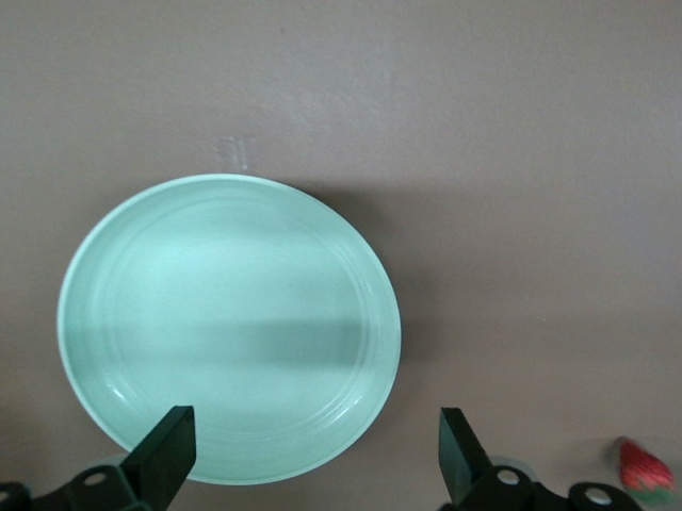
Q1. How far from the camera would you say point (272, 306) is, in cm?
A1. 26.0 centimeters

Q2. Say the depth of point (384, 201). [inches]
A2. 10.0 inches

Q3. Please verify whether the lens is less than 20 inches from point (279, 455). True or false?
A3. true

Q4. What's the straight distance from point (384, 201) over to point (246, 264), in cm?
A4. 9.2 centimeters

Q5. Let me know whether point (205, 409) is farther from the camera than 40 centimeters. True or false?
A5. false

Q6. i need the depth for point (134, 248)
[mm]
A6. 242 millimeters

